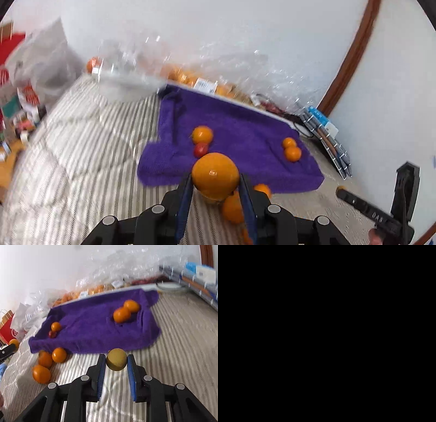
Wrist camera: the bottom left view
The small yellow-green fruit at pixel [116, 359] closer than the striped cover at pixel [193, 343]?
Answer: Yes
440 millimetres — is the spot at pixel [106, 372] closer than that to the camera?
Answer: Yes
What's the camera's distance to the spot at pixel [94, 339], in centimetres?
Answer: Approx. 19.6 centimetres
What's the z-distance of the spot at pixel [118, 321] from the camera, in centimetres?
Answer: Approx. 24.3 centimetres
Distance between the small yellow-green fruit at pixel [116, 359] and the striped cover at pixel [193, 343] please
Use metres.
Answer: Approx. 0.152 metres
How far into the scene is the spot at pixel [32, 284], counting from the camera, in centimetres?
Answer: Approx. 52.9 centimetres
